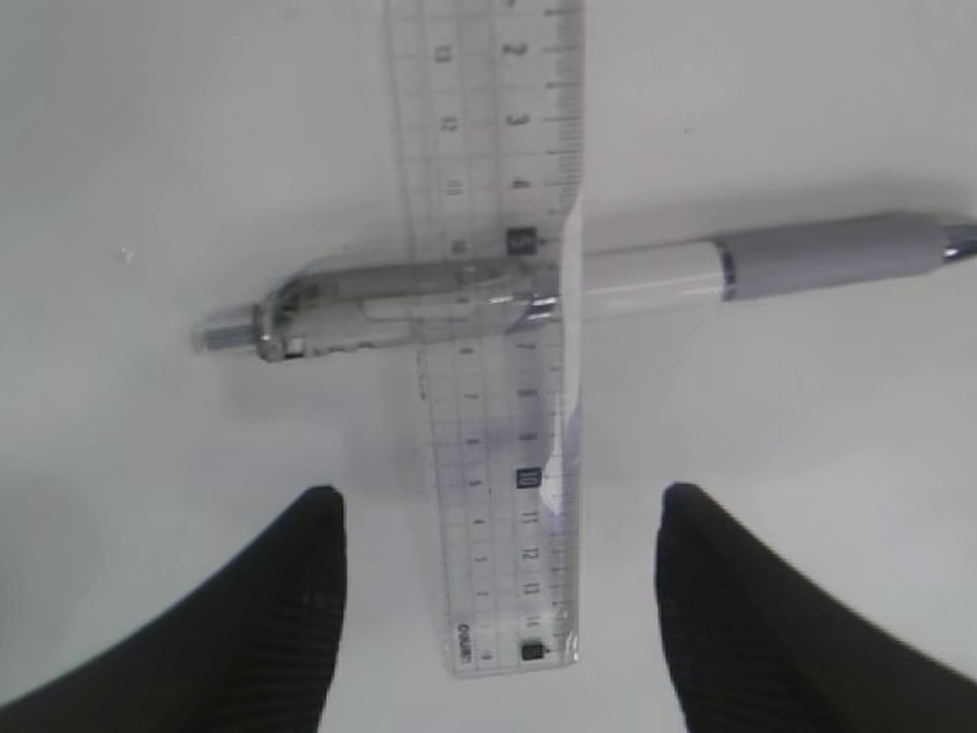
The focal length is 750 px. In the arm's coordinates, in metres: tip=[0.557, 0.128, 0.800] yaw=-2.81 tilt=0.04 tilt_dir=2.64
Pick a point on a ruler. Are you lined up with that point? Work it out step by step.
Ruler: pixel (486, 72)
Spot straight below the gripper: (498, 451)
Gap right in the image ≈ -0.003 m
Gap up in the image ≈ 0.069 m
Image right, in the arm's axes = (cos(yaw), sin(yaw)) = (cos(-2.81), sin(-2.81)) = (-0.946, -0.326)
Image up, in the arm's axes = (-sin(yaw), cos(yaw)) = (0.326, -0.946)
Move = gap right × image right + gap up × image up = -0.003 × (-0.946, -0.326) + 0.069 × (0.326, -0.946) = (0.025, -0.064) m
Target = tip + move = (0.557, 0.128) + (0.025, -0.064) = (0.582, 0.064) m
Length of the move = √(0.025² + (-0.064)²) = 0.069 m
Lined up (within 0.02 m)? 0.069 ≥ 0.02, so no
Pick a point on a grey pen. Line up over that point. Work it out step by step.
Grey pen: pixel (327, 312)
Spot straight below the gripper: (498, 451)
Gap right in the image ≈ -0.030 m
Gap up in the image ≈ 0.030 m
Image right, in the arm's axes = (cos(yaw), sin(yaw)) = (cos(-2.81), sin(-2.81)) = (-0.946, -0.326)
Image up, in the arm's axes = (-sin(yaw), cos(yaw)) = (0.326, -0.946)
Move = gap right × image right + gap up × image up = -0.030 × (-0.946, -0.326) + 0.030 × (0.326, -0.946) = (0.038, -0.019) m
Target = tip + move = (0.557, 0.128) + (0.038, -0.019) = (0.595, 0.109) m
Length of the move = √(0.038² + (-0.019)²) = 0.042 m
Lined up before moving (within 0.02 m)? 0.042 ≥ 0.02, so no
